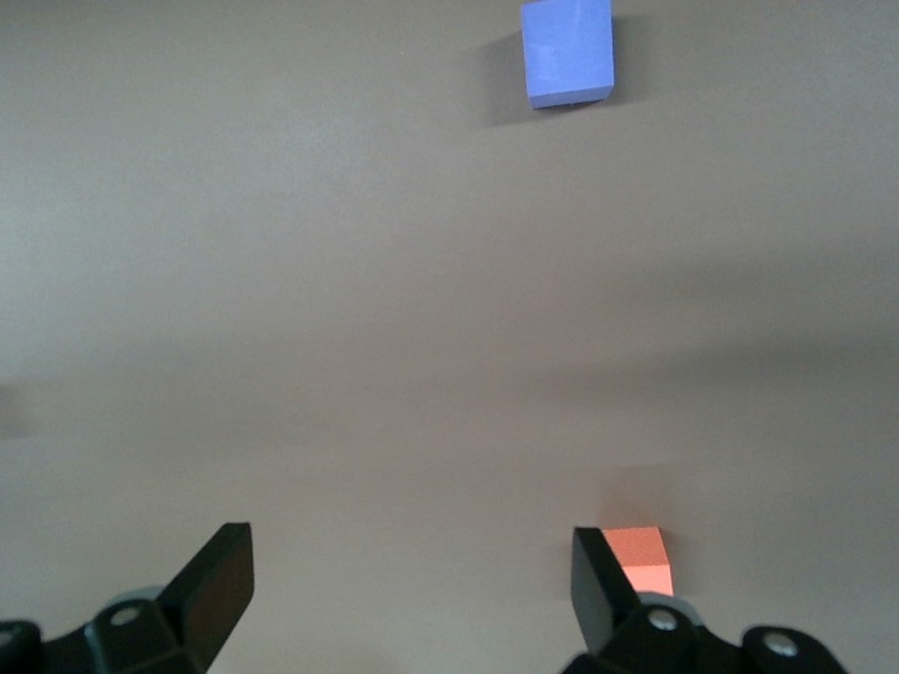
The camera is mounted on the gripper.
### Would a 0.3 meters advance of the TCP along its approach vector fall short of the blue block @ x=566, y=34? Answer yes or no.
no

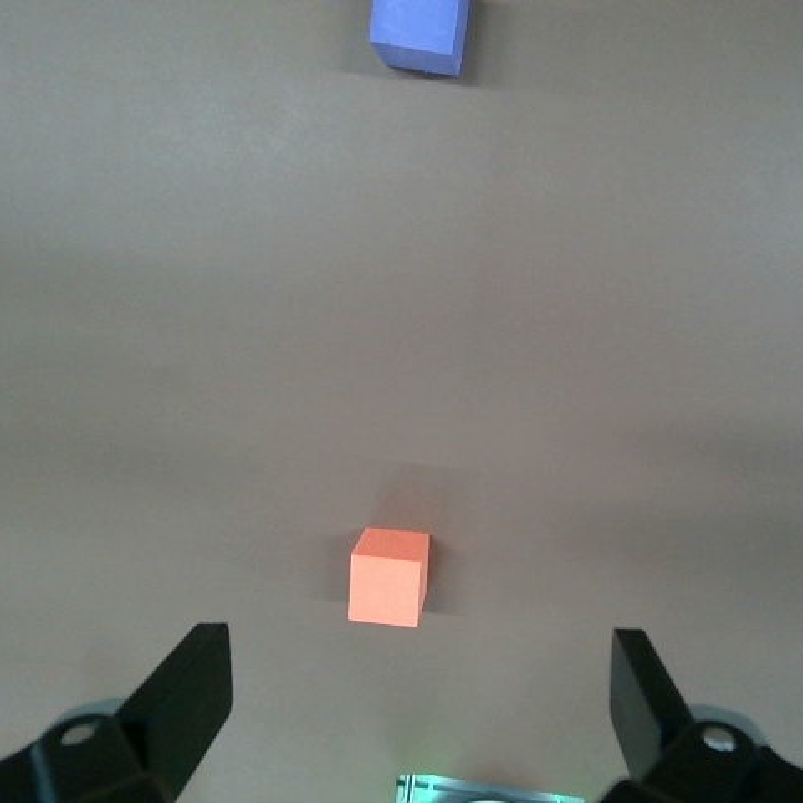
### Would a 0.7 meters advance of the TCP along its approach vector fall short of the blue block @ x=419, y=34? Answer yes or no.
no

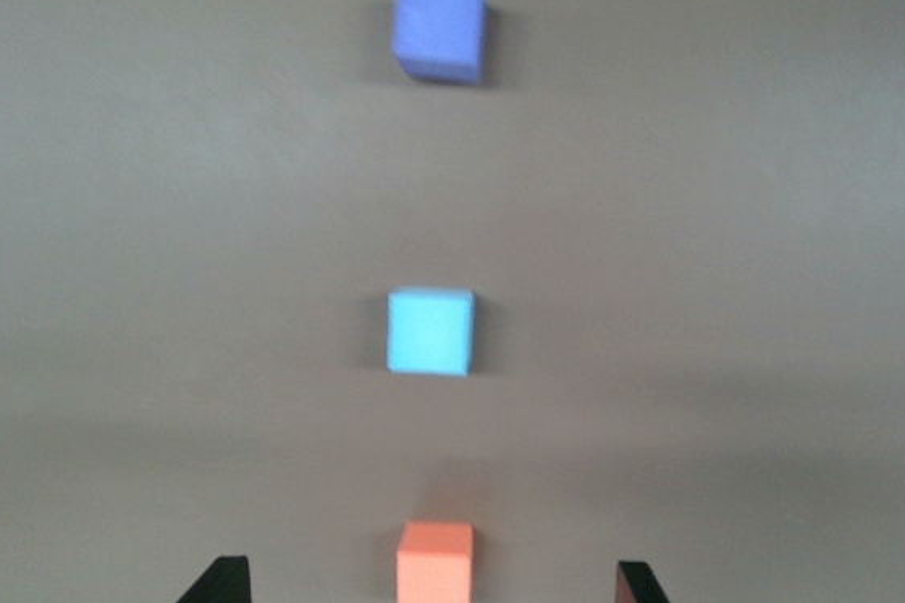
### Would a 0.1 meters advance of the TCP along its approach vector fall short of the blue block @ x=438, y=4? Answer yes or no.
yes

